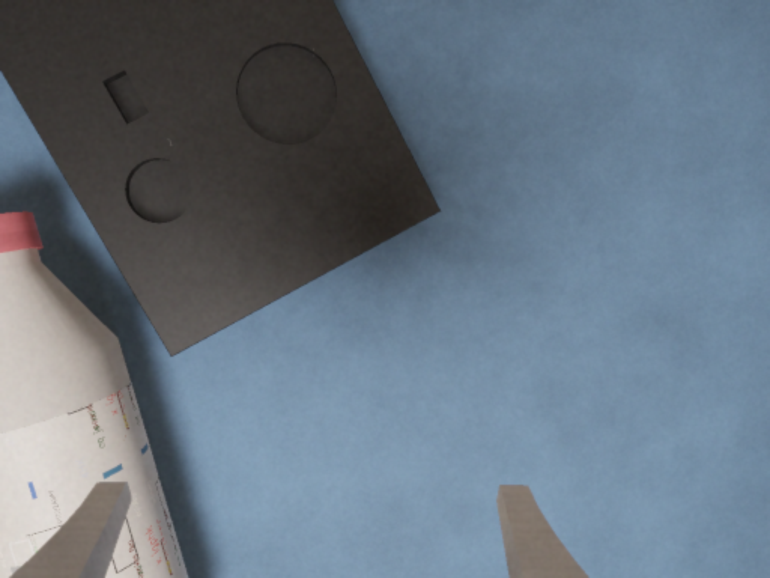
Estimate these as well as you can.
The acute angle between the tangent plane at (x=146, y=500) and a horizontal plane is 72°.
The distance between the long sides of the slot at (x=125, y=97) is 0.4 in.
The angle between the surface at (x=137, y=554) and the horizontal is 52°.
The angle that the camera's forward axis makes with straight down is 8°.
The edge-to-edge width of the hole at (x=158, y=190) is 1.0 in.
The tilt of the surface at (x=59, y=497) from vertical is 71°.
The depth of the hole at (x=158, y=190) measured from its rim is 0.2 in.
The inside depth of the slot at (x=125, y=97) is 0.2 in.
